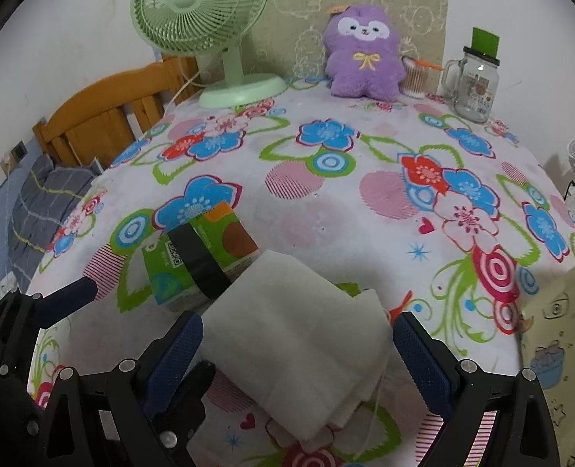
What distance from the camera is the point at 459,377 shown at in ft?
0.182

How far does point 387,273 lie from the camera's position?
0.490 ft

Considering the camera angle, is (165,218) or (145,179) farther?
(145,179)

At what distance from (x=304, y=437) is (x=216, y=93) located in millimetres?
475

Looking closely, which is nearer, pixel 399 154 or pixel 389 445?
pixel 389 445

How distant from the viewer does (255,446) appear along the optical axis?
8.9 centimetres

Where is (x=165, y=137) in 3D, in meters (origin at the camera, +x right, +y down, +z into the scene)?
(-0.189, -0.149, 0.324)

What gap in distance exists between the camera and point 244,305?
0.120m

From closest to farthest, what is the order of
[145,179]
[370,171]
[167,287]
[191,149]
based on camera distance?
[167,287]
[370,171]
[145,179]
[191,149]

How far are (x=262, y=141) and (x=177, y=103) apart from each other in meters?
0.414

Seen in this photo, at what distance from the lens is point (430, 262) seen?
150mm

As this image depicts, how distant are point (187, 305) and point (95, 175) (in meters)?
0.868

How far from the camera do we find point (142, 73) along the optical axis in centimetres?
44.9

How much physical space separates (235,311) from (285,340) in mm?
30

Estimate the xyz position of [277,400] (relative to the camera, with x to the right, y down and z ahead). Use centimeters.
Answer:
(-0.5, 7.5, 9.2)

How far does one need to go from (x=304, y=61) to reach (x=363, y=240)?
471mm

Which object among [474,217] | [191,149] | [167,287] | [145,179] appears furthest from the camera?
[191,149]

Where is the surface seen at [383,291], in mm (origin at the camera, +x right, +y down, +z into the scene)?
(60, 36, 141)

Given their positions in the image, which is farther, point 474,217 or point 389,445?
point 474,217

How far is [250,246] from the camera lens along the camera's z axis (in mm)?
145

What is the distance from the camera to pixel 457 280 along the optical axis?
138mm

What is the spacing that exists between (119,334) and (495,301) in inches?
10.65

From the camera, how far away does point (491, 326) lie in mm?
112
